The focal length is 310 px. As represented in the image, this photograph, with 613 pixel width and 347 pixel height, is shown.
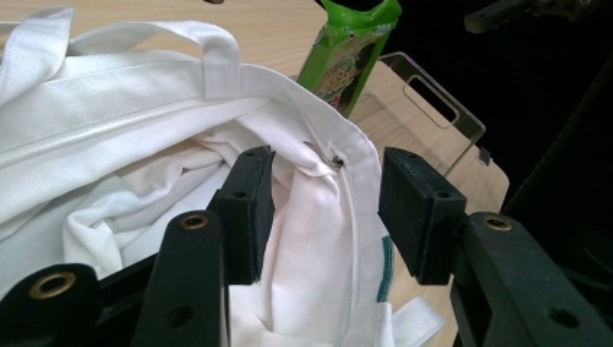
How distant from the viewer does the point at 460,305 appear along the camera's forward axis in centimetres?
7.4

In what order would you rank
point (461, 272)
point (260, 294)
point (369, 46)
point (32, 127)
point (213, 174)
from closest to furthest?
point (461, 272) → point (32, 127) → point (260, 294) → point (213, 174) → point (369, 46)

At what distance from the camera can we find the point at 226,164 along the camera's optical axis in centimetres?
26.4

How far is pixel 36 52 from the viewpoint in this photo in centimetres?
16.3

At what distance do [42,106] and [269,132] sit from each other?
0.436ft

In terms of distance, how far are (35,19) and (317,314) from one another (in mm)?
265

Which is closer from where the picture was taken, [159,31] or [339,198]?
[159,31]

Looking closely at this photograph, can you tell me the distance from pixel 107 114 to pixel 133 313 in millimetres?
160

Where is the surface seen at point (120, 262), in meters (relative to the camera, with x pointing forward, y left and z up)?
(0.182, 0.109, -0.052)

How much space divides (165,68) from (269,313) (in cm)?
17.4

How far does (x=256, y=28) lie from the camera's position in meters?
0.458

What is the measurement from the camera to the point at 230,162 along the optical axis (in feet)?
0.845

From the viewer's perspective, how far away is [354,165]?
0.229 meters

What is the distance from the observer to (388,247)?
0.186 m

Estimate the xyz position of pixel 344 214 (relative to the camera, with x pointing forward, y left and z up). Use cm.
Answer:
(22.4, -2.7, -2.9)

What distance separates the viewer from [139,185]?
0.734 feet

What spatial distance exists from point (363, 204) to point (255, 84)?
0.113 m

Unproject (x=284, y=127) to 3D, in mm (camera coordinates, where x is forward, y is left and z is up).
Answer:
(243, 17, 35)

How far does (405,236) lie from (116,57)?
0.655 ft

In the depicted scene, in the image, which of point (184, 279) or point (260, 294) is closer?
point (184, 279)

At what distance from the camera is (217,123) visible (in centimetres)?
23.2

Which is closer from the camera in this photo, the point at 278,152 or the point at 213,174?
the point at 278,152

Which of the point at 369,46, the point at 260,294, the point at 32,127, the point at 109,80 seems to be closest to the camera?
the point at 32,127
